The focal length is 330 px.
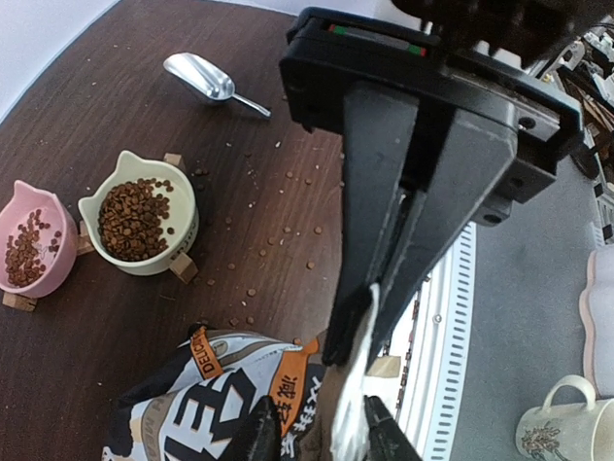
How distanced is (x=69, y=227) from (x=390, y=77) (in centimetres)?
37.2

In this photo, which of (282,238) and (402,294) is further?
(282,238)

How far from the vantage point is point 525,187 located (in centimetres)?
10.0

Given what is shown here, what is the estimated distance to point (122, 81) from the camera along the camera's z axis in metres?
0.46

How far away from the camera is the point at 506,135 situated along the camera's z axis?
0.07m

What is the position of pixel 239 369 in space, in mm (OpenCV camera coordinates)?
(-34, 68, 150)

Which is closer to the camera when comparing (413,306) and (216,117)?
(413,306)

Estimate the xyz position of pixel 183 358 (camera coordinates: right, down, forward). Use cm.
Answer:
(-8.3, 8.4, 19.6)

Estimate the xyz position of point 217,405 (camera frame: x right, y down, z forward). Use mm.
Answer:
(-44, 85, 140)

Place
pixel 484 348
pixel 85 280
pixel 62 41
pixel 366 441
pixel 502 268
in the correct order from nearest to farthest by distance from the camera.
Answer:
pixel 366 441 → pixel 85 280 → pixel 484 348 → pixel 502 268 → pixel 62 41

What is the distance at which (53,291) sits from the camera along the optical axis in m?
0.32

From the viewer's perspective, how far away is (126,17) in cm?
54.3

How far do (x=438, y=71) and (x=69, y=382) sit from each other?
425 millimetres

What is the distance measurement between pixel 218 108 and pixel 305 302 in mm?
312

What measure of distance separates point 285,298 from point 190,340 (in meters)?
0.15

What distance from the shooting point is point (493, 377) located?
353 mm

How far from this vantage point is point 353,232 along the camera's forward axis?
8.3 centimetres

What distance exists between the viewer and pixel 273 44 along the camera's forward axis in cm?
54.4

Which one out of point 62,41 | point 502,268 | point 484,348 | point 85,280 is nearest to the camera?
point 85,280

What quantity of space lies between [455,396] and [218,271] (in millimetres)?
324

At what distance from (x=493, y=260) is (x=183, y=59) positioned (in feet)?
1.76

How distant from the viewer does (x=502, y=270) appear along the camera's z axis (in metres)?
0.42
